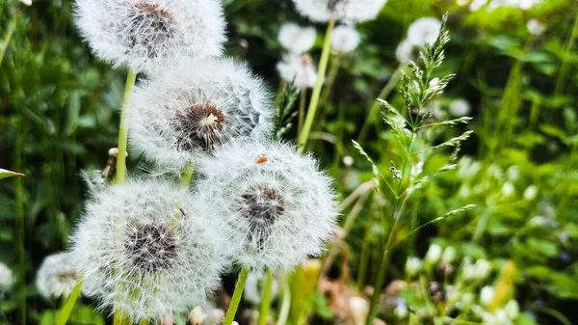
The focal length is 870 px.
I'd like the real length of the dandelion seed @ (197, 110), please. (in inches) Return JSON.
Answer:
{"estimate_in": 1.7}
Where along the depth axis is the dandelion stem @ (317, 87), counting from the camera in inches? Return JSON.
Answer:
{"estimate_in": 13.8}
